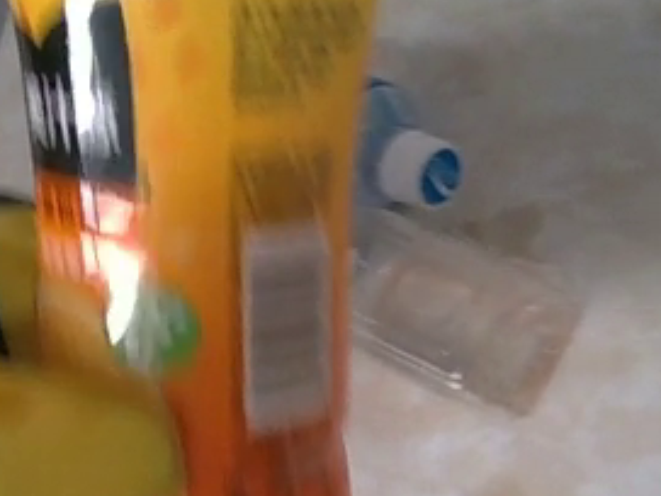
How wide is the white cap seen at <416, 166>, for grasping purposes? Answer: about 1.4 inches
